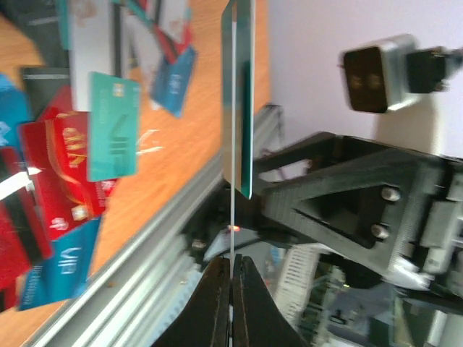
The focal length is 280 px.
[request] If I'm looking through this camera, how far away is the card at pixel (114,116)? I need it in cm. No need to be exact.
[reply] 24
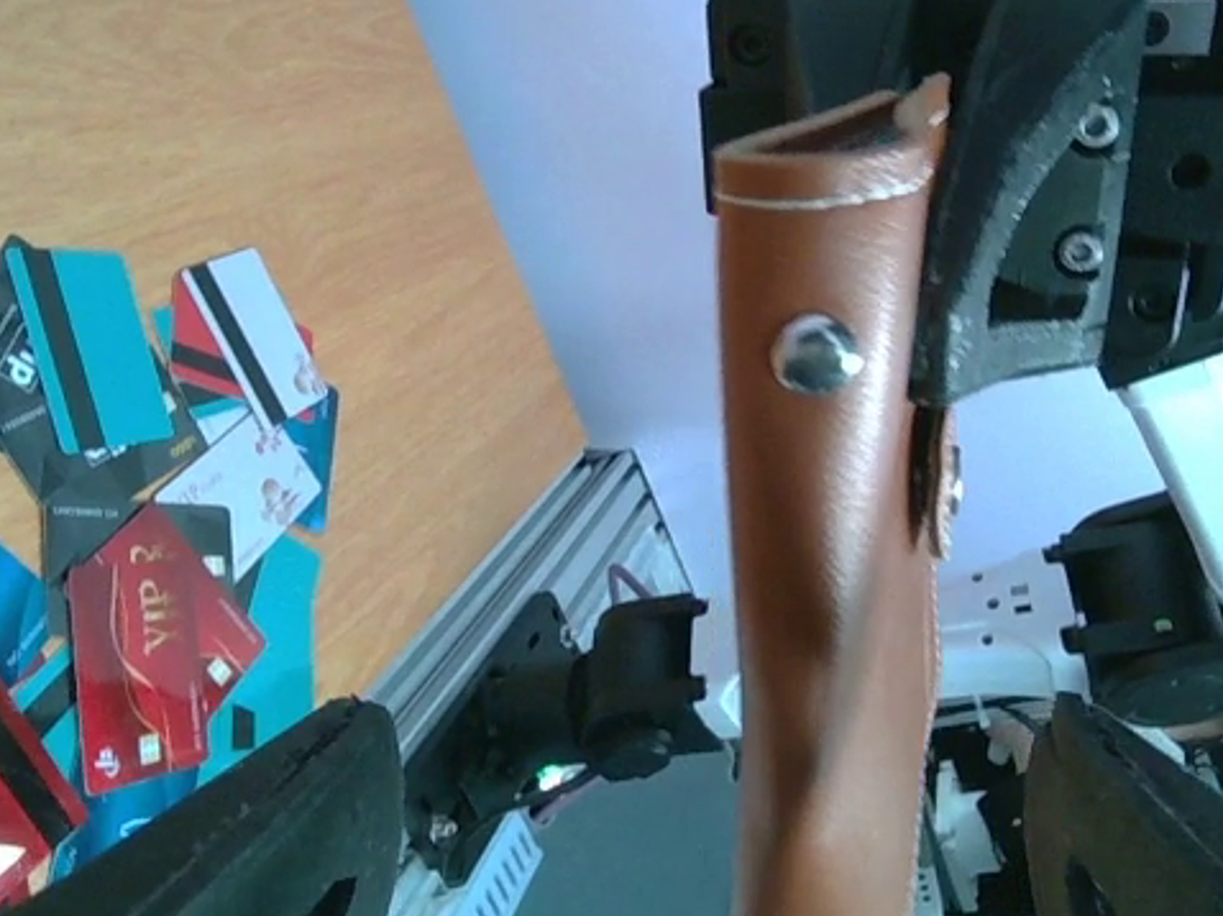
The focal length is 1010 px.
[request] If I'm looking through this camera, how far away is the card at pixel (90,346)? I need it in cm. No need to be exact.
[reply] 42
